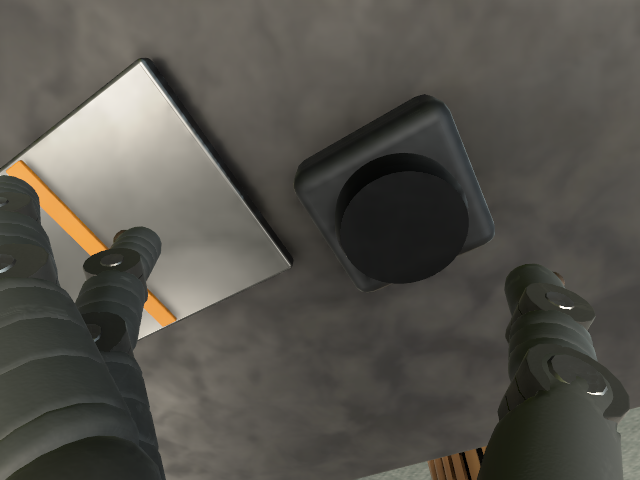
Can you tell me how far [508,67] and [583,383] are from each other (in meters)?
0.168

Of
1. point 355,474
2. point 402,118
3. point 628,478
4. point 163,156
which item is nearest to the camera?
point 402,118

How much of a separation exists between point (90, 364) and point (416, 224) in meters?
0.145

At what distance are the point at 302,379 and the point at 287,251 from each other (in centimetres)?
13.5

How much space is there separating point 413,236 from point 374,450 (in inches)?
11.19

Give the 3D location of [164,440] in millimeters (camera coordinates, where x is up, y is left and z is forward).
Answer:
(-211, 163, 367)

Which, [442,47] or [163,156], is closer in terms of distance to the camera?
[442,47]

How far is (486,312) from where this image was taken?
264mm

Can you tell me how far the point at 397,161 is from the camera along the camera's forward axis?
0.163m

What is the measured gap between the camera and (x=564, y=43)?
7.04 inches

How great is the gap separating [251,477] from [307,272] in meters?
0.288

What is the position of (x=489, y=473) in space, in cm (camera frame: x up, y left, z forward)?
(-4.4, -3.2, 6.6)

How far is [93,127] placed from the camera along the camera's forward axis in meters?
0.200

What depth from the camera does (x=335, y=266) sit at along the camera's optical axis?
0.825ft

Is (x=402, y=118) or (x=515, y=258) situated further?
(x=515, y=258)

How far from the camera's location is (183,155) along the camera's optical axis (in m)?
0.205

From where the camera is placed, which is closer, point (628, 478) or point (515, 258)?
point (515, 258)

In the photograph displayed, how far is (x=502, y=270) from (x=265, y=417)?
254mm

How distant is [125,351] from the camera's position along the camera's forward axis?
3.32 inches

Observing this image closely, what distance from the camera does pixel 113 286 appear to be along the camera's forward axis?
0.324 feet

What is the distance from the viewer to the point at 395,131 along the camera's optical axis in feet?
0.558

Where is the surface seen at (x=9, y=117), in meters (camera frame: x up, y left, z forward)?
(0.074, 0.188, 0.212)

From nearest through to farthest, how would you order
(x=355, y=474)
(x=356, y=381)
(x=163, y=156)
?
1. (x=163, y=156)
2. (x=356, y=381)
3. (x=355, y=474)
